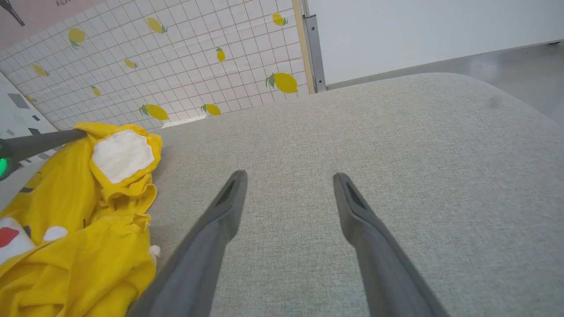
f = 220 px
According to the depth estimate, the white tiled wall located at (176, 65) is 81.2 cm from the camera.
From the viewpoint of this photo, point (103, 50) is 78.0 cm away.
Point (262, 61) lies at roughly 79.1 cm from the camera.
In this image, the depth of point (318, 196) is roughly 20.1 cm.
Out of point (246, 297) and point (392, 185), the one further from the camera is point (392, 185).
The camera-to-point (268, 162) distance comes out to 25.4 cm.
